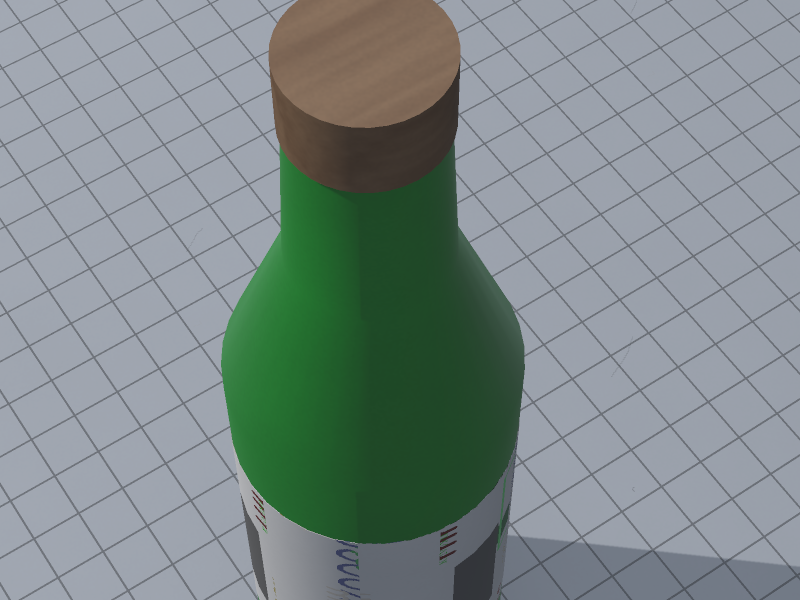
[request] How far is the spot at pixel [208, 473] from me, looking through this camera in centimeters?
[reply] 51.4cm
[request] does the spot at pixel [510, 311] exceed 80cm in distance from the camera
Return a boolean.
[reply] False
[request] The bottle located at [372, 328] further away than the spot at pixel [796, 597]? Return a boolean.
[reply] False
